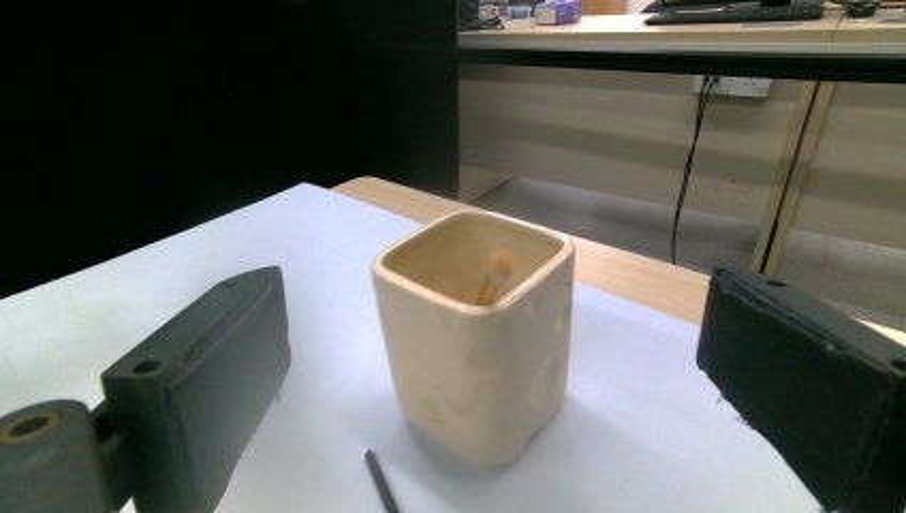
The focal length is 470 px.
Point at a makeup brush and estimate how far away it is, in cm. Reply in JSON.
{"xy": [501, 261], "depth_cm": 27.1}
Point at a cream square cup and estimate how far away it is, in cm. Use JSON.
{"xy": [477, 355], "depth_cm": 20.0}
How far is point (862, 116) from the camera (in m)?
1.044
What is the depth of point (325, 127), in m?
1.206
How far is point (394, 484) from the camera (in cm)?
24.6
